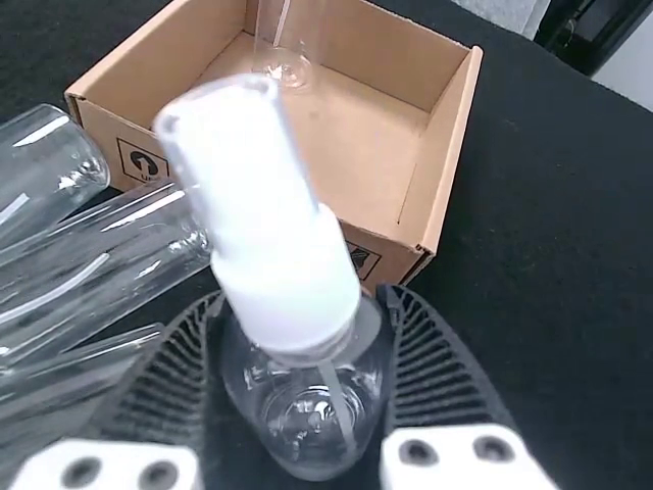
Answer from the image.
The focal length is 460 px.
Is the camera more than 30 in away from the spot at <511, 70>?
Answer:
No.
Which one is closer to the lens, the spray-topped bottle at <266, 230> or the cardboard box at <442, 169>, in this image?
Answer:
I'd say the spray-topped bottle.
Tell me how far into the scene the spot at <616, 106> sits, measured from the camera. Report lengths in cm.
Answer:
That's 38.1 cm.
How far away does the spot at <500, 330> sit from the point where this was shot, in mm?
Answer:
233 mm from the camera.
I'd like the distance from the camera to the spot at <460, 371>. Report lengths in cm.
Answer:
Looks like 9.6 cm.
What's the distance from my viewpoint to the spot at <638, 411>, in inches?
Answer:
About 8.9 in from the camera.
